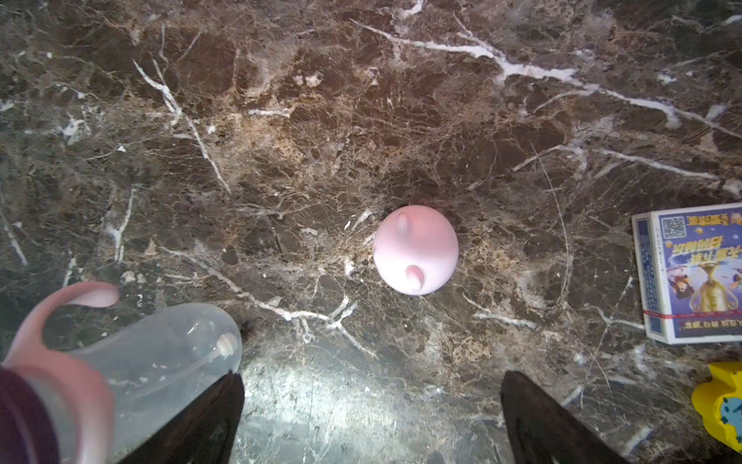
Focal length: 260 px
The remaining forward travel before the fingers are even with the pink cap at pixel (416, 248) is 4 in.
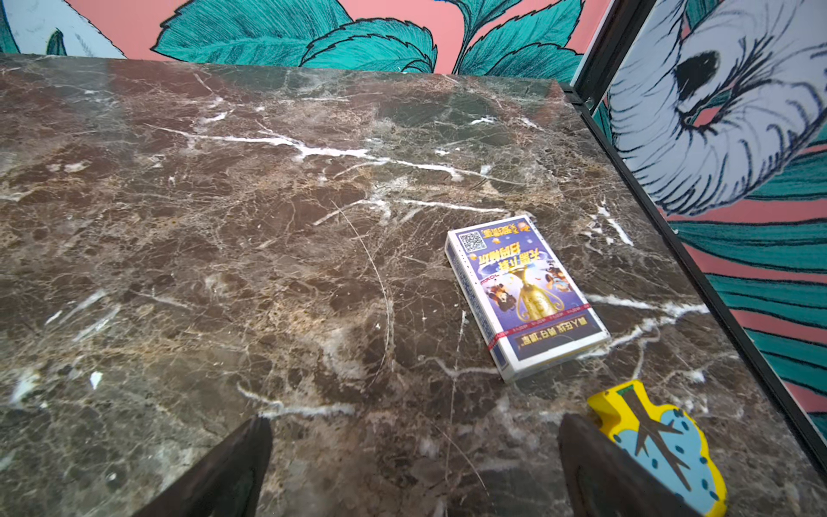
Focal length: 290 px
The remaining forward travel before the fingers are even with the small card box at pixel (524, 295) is 3 in.
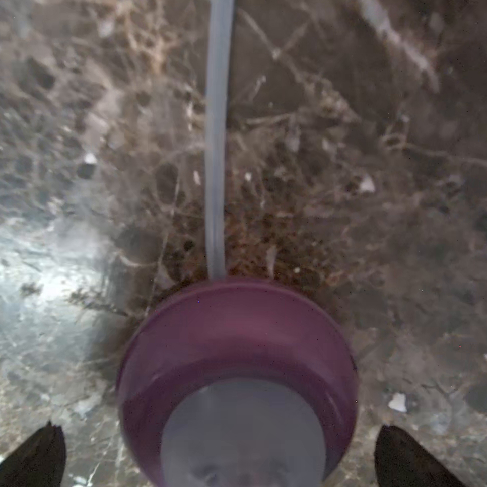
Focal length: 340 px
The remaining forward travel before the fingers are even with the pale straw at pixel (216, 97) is 1 in.
